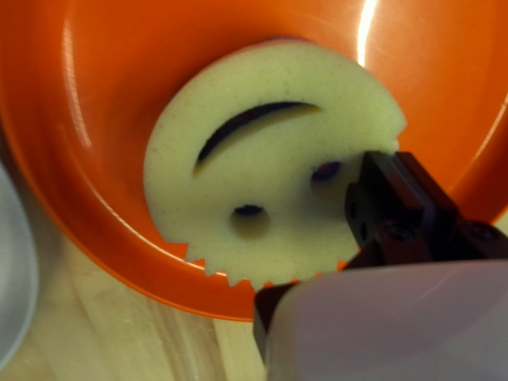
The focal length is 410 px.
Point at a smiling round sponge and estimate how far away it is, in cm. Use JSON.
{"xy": [270, 123], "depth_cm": 14.6}
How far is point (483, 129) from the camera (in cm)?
21.2
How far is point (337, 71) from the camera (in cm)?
13.7
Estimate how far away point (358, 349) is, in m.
0.065
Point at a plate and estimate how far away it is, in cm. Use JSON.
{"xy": [469, 37], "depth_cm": 18.7}
